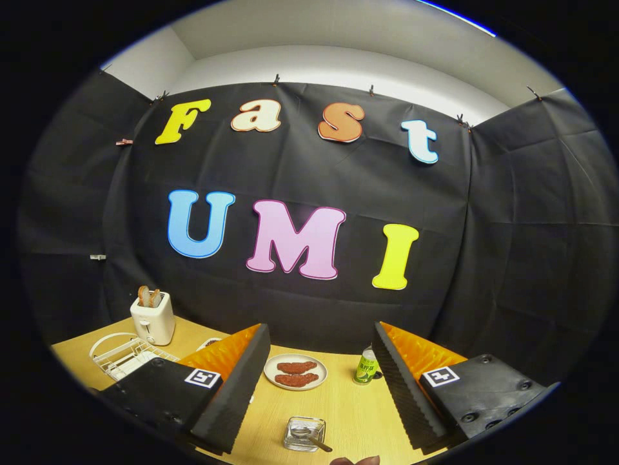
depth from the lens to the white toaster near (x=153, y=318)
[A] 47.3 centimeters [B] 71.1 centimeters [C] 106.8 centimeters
[A]
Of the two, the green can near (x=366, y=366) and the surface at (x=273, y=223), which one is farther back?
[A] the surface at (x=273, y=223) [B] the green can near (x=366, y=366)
[A]
